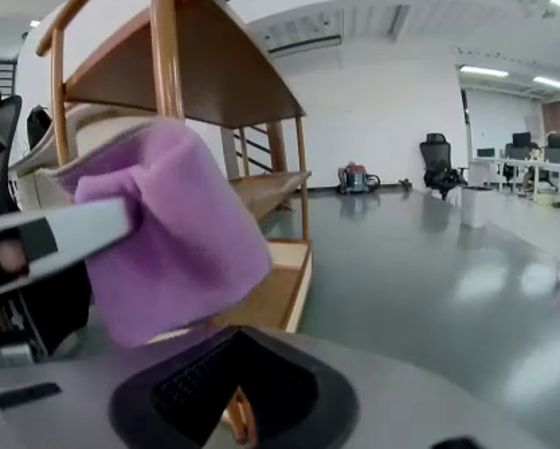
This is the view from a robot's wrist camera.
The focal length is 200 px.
the surface at x=313, y=143 observed depth:
10.3ft.
the surface at x=305, y=49 depth from viewpoint:
7.6ft.
the surface at x=156, y=63 vs the surface at x=399, y=183 closest:
The surface at x=156, y=63.
farther from lens, the surface at x=282, y=45 or the surface at x=77, y=75:
The surface at x=282, y=45.
direct distance the surface at x=77, y=75–the surface at x=275, y=141:
6.7ft.
the surface at x=275, y=141 depth value:
6.8ft.
Distance (the surface at x=399, y=183, the surface at x=282, y=45):
8.9ft.
